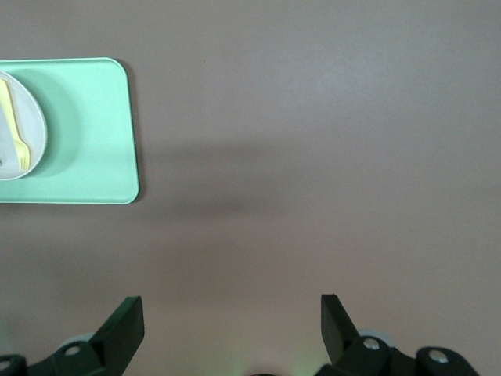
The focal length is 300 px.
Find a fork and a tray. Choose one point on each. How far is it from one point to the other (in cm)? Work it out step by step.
Fork: at (5, 101), depth ≈ 55.7 cm
Tray: at (88, 166), depth ≈ 58.1 cm
Gap in the image plane ≈ 18.4 cm
Depth gap = 58.1 - 55.7 = 2.4 cm
Distance = √(gap in the image plane² + depth gap²) = √(18.4² + 2.4²) = 18.6 cm
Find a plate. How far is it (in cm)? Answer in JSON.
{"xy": [32, 128], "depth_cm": 57.0}
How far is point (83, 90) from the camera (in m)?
0.544
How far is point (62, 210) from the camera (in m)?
0.613
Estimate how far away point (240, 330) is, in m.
0.645
